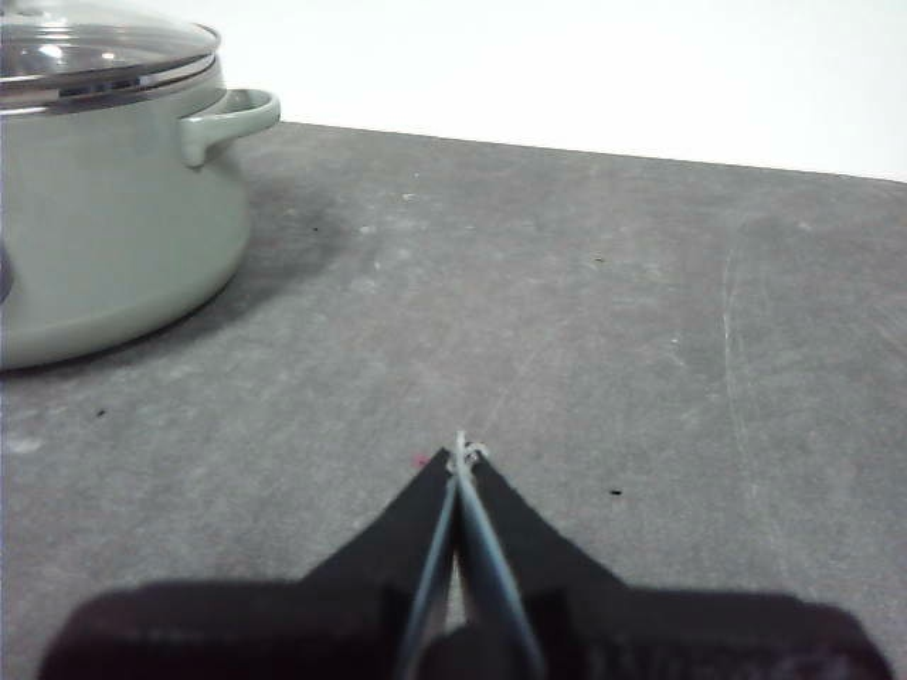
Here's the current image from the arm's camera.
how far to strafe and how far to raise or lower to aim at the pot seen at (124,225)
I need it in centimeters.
left by 16.2 centimeters, then up by 1.1 centimeters

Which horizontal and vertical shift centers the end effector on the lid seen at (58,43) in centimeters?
left by 25.9 centimeters, then up by 10.1 centimeters

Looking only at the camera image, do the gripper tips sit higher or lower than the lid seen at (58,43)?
lower

